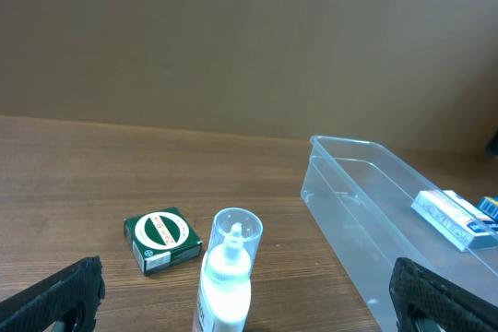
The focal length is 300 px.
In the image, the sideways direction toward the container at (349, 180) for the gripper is right.
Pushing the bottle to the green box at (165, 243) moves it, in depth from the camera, farther
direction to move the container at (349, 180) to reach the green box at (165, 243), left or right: left
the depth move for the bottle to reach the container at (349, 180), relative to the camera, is farther
